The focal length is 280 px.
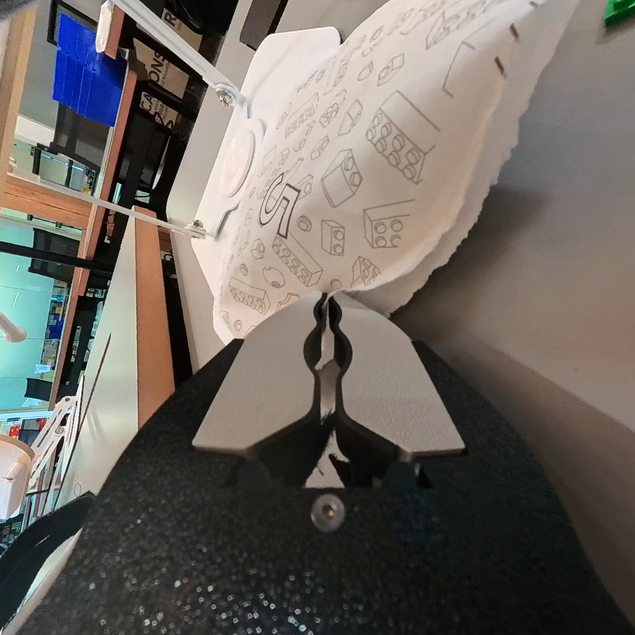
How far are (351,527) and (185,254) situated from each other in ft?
1.303

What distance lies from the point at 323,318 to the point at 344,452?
55mm

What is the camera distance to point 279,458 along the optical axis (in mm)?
69

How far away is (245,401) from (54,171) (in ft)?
14.098

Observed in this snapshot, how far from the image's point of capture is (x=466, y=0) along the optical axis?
8.5 centimetres

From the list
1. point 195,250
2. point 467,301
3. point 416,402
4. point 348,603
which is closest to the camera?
point 348,603

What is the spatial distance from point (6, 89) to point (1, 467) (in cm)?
67.2

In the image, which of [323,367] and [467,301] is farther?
[323,367]

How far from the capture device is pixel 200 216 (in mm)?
341

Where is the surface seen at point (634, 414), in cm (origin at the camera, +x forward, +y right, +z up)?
(7.1, 8.2, -2.5)

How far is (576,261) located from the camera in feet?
0.275

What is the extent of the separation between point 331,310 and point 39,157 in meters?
4.420

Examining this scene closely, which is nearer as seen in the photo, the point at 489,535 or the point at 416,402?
the point at 489,535

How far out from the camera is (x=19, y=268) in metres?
3.520

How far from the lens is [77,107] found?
125.5cm

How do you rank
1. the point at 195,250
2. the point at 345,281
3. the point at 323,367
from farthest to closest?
the point at 195,250 > the point at 323,367 > the point at 345,281

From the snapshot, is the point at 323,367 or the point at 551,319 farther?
the point at 323,367

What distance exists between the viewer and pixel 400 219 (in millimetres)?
107

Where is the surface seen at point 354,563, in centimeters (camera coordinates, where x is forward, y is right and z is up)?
(4.4, 0.6, -3.8)

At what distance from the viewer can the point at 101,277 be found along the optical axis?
1.921 m

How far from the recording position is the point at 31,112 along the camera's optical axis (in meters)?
2.640

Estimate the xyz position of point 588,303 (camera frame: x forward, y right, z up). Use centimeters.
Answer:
(8.1, 7.9, 0.4)

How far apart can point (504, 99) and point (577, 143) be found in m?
0.032
